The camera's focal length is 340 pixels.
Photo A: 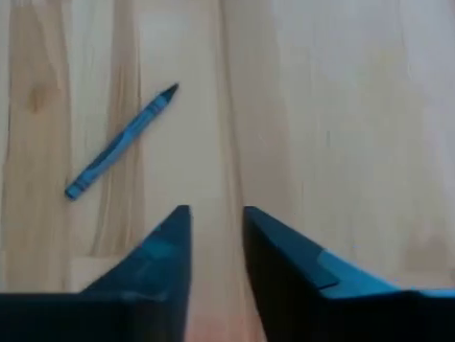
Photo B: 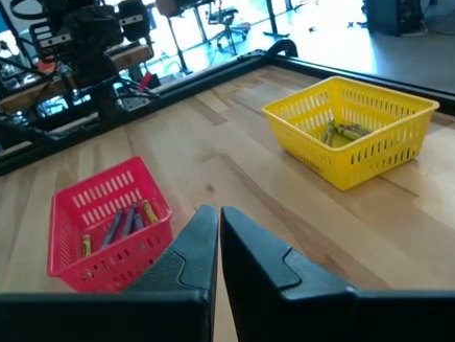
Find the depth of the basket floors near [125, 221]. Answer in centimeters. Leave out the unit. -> 38.6
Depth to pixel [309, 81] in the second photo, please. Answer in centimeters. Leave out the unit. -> 60.9
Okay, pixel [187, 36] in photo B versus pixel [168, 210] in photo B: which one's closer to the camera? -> pixel [168, 210] in photo B
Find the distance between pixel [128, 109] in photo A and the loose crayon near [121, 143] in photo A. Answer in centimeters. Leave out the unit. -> 2.0
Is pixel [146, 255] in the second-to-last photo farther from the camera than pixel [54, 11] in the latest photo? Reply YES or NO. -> NO
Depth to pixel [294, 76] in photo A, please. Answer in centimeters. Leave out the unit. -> 19.8
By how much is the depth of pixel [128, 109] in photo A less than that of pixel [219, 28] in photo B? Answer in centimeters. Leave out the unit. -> 408.8
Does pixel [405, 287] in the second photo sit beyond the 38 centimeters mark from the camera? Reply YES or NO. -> NO
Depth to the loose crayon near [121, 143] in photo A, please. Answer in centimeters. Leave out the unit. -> 18.7
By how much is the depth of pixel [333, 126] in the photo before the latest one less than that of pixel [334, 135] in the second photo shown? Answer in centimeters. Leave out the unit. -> 22.9
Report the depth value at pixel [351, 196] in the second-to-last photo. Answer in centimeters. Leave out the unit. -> 18.9
